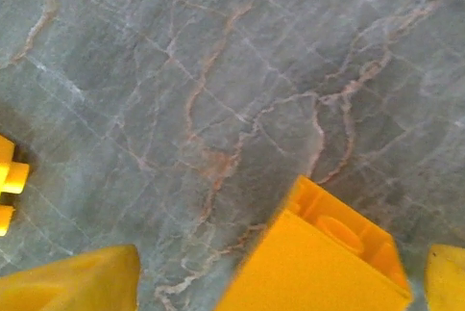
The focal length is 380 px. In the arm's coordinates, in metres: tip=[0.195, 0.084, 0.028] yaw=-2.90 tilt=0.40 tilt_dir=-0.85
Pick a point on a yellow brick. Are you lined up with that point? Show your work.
Yellow brick: at (302, 289)
Going straight down, the gripper lands at: (283, 263)
Gap right in the image ≈ 0.006 m
Gap up in the image ≈ 0.001 m
Image right, in the arm's axes = (cos(yaw), sin(yaw)) = (cos(-2.90), sin(-2.90)) = (-0.971, -0.239)
Image up, in the arm's axes = (-sin(yaw), cos(yaw)) = (0.239, -0.971)
Move = gap right × image right + gap up × image up = 0.006 × (-0.971, -0.239) + 0.001 × (0.239, -0.971) = (-0.006, -0.002) m
New position = tip + move = (0.195, 0.084) + (-0.006, -0.002) = (0.189, 0.082) m
Distance to move = √((-0.006)² + (-0.002)²) = 0.006 m
Lined up (within 0.02 m)? 0.006 < 0.02, so yes
